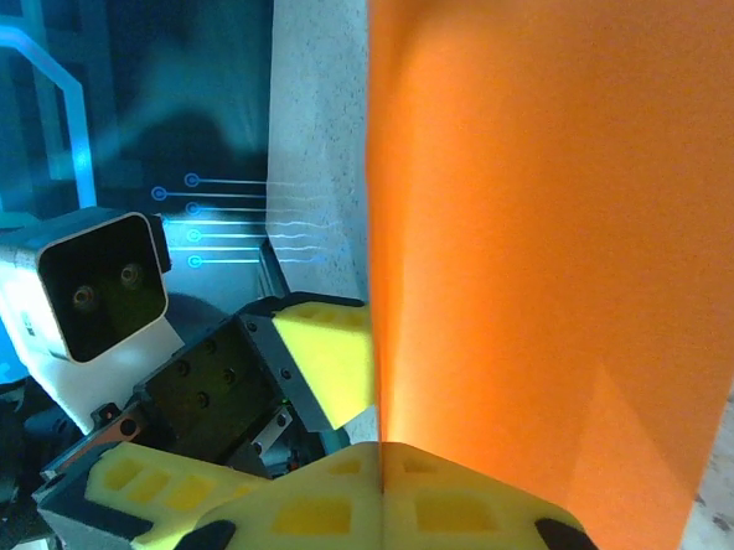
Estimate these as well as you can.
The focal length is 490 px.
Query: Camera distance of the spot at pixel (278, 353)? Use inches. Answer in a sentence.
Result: The distance from the camera to the spot at pixel (278, 353) is 8.3 in.
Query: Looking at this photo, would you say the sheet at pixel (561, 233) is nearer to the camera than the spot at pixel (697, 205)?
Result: No
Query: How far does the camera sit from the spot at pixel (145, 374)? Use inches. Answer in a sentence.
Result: The spot at pixel (145, 374) has a depth from the camera of 7.4 in.
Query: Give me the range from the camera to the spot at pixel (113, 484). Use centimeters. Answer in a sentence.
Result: The depth of the spot at pixel (113, 484) is 12.7 cm.
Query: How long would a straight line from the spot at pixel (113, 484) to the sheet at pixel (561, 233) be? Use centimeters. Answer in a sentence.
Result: Between the spot at pixel (113, 484) and the sheet at pixel (561, 233), the distance is 13.0 cm.
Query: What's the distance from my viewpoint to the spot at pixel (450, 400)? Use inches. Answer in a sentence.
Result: The distance between the lens and the spot at pixel (450, 400) is 6.1 in.
